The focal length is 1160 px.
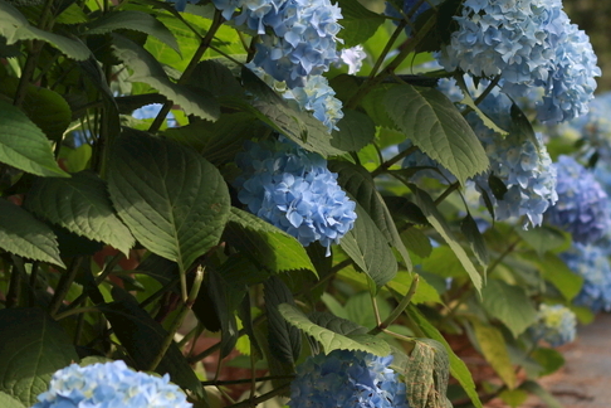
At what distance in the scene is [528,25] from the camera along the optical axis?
2137mm

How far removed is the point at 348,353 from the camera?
2249mm

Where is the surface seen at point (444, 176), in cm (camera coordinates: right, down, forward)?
(30, -6, 246)

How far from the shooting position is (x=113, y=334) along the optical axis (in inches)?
86.4

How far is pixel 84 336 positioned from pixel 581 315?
8.27 feet

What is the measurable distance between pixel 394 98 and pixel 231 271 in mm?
448

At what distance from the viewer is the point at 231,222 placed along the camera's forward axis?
6.58 feet

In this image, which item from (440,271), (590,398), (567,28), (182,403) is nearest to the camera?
(182,403)

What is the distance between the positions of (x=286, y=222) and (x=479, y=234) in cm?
68

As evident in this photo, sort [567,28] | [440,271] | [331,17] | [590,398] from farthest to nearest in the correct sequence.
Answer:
[590,398]
[440,271]
[567,28]
[331,17]

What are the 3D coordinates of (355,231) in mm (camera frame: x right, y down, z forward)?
(89, 48, 2084)

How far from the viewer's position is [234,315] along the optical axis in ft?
6.95

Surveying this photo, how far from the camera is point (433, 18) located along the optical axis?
218 cm

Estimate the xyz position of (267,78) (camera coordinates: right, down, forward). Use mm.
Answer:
(-69, -224, 2069)

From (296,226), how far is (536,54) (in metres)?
0.59

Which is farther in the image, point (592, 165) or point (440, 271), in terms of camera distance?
point (592, 165)

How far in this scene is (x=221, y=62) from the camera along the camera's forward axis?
2014 mm

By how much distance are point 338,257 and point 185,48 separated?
0.50 metres

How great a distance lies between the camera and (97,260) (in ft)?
11.1

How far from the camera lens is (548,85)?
232cm

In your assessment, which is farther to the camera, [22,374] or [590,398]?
[590,398]

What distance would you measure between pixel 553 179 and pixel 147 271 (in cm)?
95

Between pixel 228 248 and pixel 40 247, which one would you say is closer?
pixel 40 247
